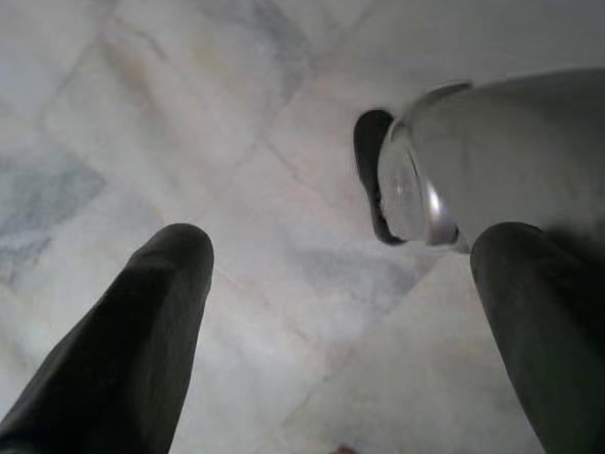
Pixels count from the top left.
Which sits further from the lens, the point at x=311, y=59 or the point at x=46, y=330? point at x=46, y=330
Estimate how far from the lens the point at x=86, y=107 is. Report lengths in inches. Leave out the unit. 24.3
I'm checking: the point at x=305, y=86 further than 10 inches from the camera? Yes.
